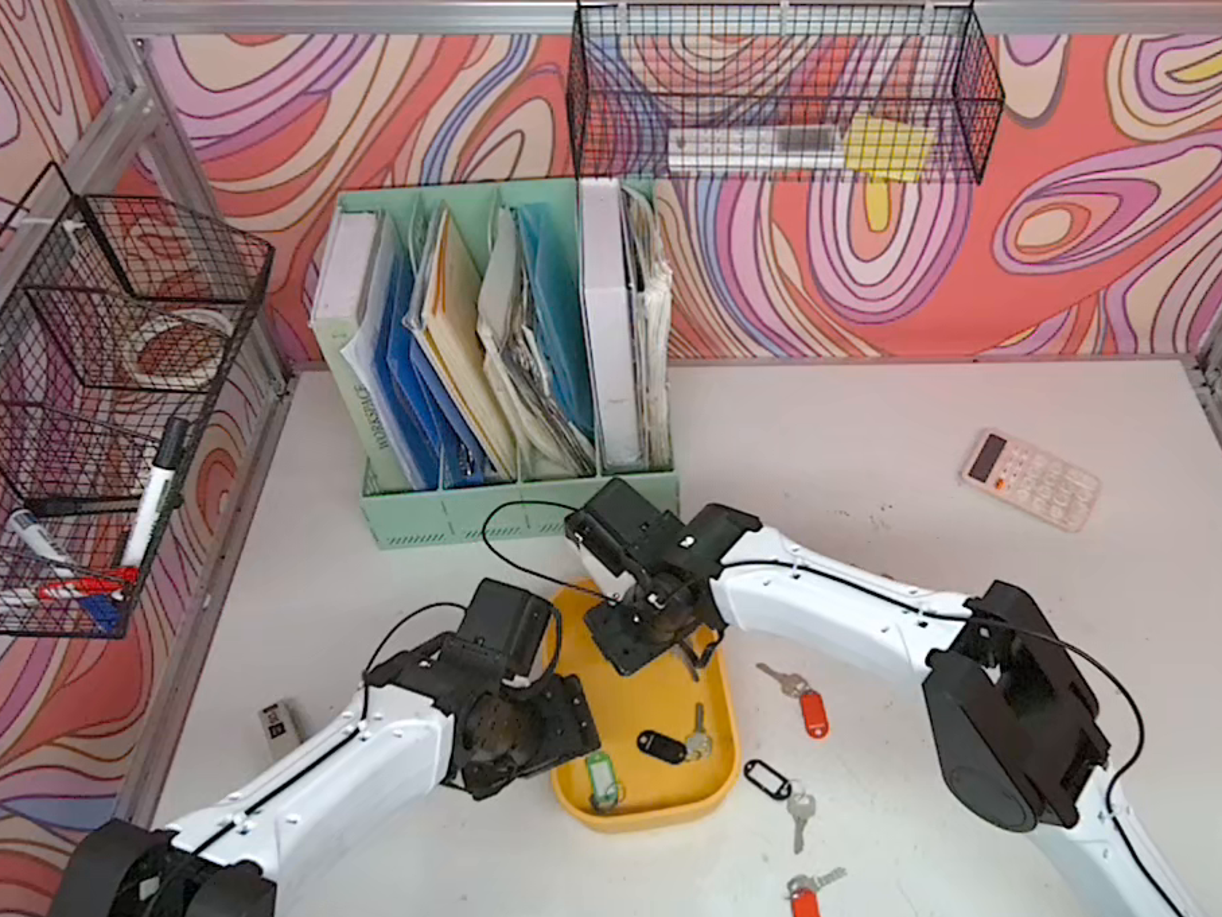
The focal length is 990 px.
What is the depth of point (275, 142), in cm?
102.9
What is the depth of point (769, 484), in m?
1.100
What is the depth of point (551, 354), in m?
1.001
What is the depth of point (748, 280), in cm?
117.8
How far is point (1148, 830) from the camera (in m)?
0.630
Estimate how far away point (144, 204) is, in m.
0.831
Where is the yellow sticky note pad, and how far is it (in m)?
(876, 146), 0.931 m
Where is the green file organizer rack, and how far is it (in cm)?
(497, 354), 93.7 cm
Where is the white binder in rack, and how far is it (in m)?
(608, 323), 0.954 m
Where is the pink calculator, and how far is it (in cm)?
(1032, 481), 109.8 cm
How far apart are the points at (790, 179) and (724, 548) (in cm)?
54.6
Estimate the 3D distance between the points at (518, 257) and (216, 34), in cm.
34.9
